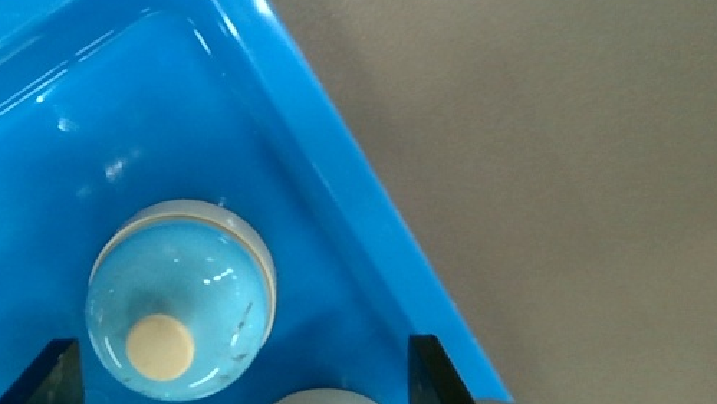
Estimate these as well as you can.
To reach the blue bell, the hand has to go left.
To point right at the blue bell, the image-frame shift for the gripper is up.
